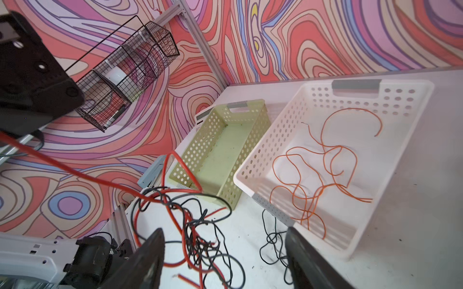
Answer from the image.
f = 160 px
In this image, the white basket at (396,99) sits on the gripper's right.
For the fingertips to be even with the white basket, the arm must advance 0.226 m.
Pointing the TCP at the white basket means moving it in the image up.
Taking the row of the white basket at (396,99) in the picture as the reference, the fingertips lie below it.
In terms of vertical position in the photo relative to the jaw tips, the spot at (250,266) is further down.
